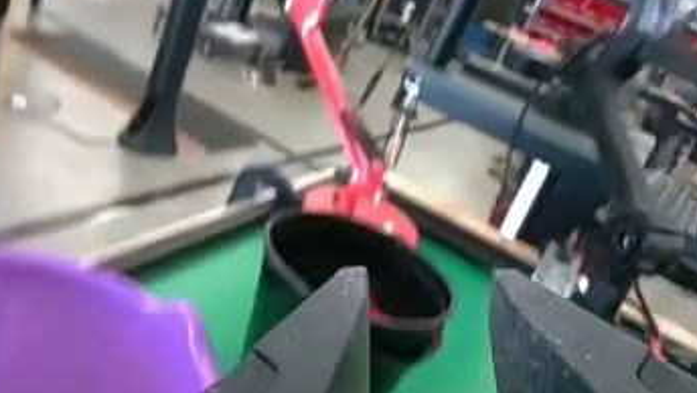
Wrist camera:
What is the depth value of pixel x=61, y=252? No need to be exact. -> Approximately 2041 mm.
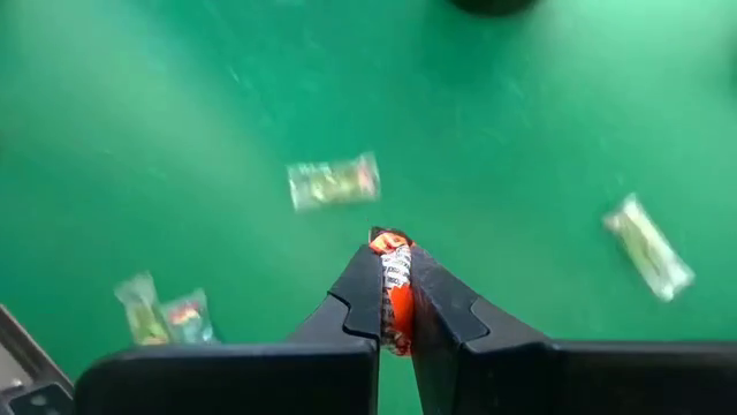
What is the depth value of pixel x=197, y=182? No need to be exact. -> Approximately 351 mm.
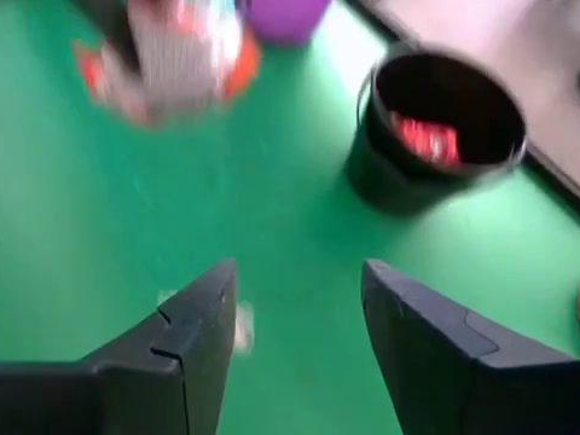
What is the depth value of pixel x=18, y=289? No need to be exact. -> Approximately 305 mm.
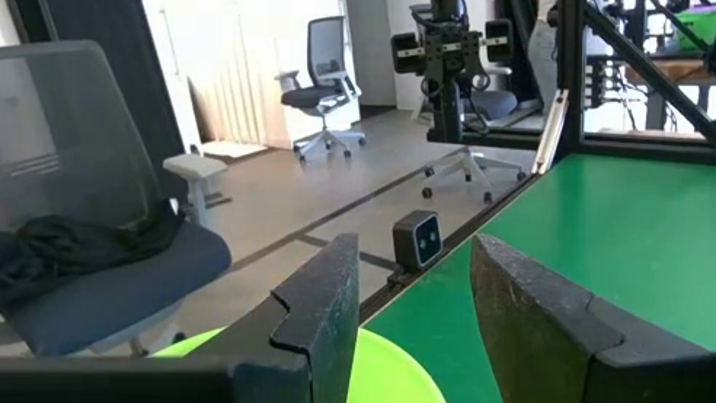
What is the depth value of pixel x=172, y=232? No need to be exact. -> Approximately 1335 mm.
